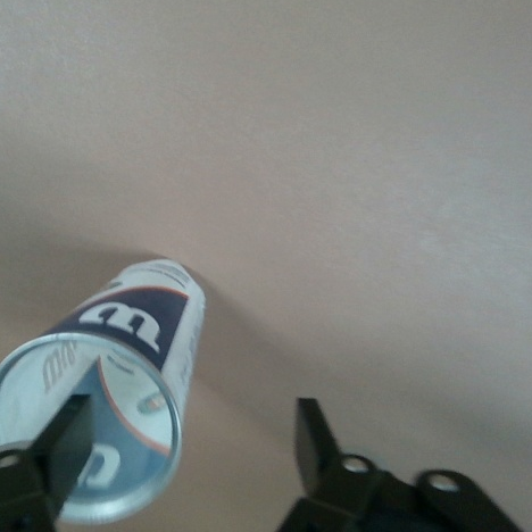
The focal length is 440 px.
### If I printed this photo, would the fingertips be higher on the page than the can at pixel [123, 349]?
no

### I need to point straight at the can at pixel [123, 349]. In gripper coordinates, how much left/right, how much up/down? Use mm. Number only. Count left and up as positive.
28, 29

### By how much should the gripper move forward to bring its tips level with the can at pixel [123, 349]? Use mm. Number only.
8

